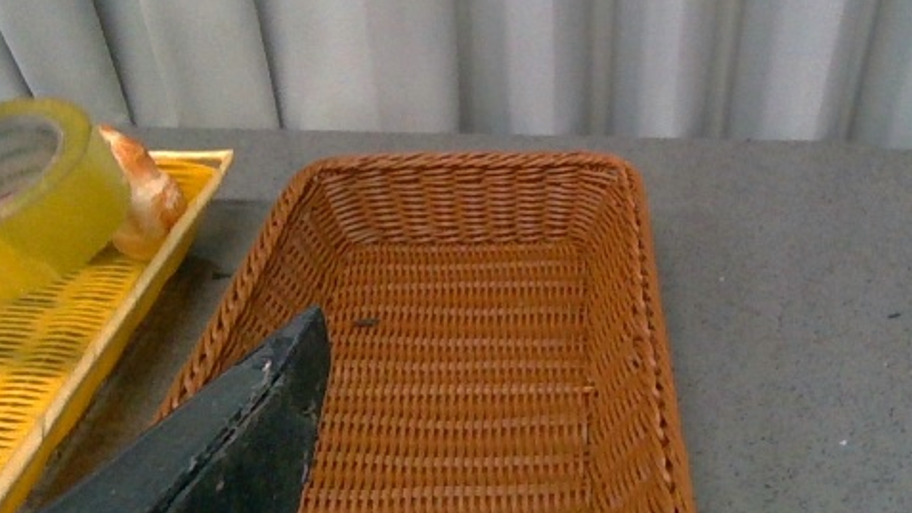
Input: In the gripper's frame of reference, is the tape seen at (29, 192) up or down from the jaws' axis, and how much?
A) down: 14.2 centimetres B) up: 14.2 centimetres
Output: A)
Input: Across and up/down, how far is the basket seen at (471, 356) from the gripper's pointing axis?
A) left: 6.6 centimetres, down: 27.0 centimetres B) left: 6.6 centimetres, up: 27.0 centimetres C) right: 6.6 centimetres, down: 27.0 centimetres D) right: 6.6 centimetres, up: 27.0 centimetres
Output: A)
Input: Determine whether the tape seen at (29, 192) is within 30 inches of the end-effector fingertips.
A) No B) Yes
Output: B)
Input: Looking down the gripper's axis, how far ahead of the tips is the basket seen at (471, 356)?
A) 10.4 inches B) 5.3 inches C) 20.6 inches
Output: A)
